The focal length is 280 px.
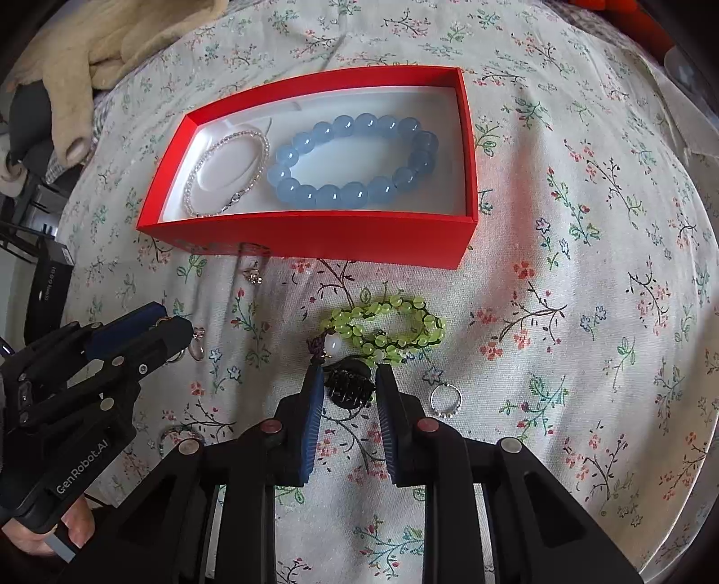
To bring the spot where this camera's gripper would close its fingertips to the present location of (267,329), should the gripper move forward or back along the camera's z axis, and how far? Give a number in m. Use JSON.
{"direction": "forward", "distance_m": 0.025}

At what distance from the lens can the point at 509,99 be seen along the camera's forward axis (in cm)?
14.3

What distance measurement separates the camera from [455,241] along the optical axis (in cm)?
9.9

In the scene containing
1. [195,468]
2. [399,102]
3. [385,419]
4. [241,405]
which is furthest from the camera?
[241,405]

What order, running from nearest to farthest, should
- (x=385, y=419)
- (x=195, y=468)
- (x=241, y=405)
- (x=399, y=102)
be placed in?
1. (x=195, y=468)
2. (x=385, y=419)
3. (x=399, y=102)
4. (x=241, y=405)

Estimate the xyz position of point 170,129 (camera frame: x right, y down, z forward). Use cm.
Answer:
(-21.0, -20.3, 22.2)

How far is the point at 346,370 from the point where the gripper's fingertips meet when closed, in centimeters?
0.7

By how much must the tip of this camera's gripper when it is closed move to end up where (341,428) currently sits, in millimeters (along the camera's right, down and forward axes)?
(-6, 28, 4)

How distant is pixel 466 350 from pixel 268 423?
98 mm

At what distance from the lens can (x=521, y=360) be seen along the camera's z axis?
12.0cm

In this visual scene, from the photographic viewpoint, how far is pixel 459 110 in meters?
0.097

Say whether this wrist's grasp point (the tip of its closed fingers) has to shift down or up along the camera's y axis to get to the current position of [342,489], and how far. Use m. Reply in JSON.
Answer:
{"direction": "down", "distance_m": 0.062}

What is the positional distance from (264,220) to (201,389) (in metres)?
0.127

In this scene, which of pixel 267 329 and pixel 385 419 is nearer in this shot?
pixel 385 419

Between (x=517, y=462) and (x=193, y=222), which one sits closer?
(x=517, y=462)

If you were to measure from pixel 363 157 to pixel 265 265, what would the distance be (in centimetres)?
8.8

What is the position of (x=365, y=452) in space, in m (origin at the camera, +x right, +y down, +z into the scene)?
(0.007, 0.077, 0.128)

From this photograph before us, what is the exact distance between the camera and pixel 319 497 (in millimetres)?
123

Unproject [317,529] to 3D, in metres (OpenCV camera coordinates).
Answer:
(-0.019, 0.128, 0.117)

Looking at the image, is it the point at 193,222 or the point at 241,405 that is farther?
the point at 241,405

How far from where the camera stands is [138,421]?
16.4 cm

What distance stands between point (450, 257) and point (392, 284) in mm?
36

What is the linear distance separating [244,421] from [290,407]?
0.282ft

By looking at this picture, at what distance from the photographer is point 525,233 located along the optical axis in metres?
0.128

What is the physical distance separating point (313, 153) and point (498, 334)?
0.427ft

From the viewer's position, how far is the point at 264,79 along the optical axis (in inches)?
8.24

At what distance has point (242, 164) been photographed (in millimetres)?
142
